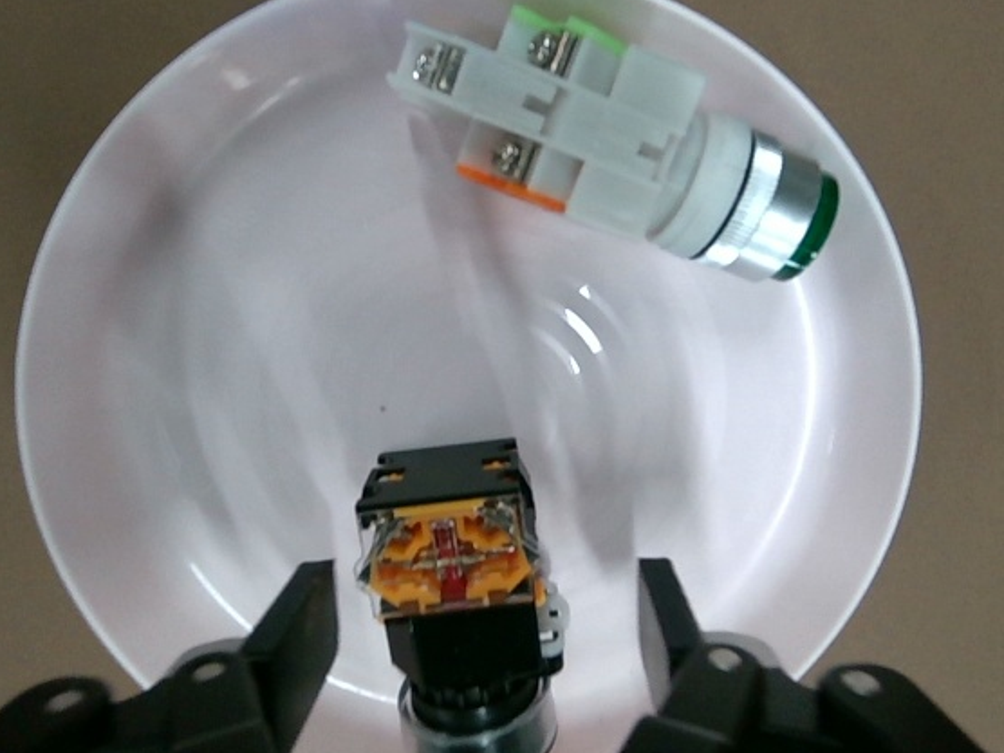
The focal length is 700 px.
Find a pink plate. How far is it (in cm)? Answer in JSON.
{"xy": [168, 186], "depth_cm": 13.7}
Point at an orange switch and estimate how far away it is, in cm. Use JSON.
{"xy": [452, 569], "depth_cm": 13.5}
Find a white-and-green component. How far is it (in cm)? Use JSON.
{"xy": [609, 139], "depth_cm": 11.1}
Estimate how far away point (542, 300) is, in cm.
15.2
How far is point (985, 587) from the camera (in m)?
0.180
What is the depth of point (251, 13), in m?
0.122
